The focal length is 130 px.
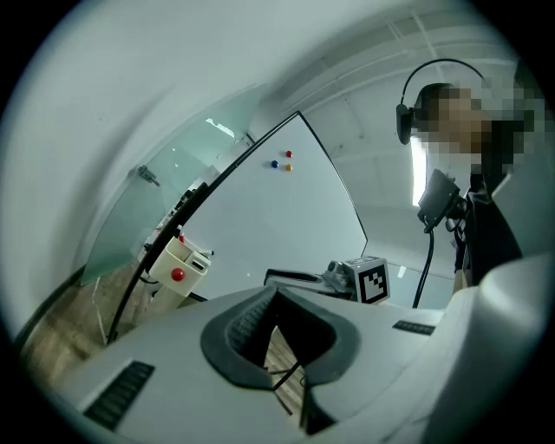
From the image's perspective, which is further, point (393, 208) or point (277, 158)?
point (393, 208)

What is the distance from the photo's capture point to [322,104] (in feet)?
5.678

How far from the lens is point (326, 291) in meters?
0.158

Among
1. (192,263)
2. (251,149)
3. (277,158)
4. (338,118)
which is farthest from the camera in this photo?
(338,118)

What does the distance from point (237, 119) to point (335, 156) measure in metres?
2.078

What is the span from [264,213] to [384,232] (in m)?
3.394

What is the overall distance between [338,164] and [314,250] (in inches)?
108.80

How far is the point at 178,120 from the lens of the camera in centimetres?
57.2

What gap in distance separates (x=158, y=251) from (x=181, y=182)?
1.285 metres

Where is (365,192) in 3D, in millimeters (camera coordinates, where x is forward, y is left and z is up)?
(2843, -2179, 721)

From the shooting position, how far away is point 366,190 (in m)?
2.786

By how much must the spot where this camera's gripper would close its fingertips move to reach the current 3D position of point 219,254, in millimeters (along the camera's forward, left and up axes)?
(286, 193, -55)

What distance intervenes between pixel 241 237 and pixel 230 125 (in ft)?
4.709

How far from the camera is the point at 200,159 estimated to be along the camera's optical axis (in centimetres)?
124.1

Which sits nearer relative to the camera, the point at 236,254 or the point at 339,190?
the point at 236,254

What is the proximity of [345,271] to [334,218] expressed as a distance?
574 mm

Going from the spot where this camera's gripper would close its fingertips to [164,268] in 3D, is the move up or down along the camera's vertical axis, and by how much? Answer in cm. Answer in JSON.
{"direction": "down", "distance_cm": 5.3}

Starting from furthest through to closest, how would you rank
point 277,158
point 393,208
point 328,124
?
point 393,208 > point 328,124 > point 277,158

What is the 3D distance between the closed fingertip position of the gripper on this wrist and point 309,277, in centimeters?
12.7

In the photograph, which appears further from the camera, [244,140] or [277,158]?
[244,140]

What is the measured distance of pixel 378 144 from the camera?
5.688 feet

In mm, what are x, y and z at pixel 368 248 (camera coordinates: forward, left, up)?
(2711, -2179, -651)

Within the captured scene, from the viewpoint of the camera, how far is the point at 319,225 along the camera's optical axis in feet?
2.116

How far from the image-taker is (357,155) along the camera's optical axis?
2.145 m

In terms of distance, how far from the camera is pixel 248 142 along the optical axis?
202.0 centimetres

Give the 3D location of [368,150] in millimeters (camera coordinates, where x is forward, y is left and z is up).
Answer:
(1967, -1682, 1314)

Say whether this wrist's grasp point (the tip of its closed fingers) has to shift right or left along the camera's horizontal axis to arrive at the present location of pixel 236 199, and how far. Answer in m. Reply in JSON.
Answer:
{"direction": "left", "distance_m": 0.142}
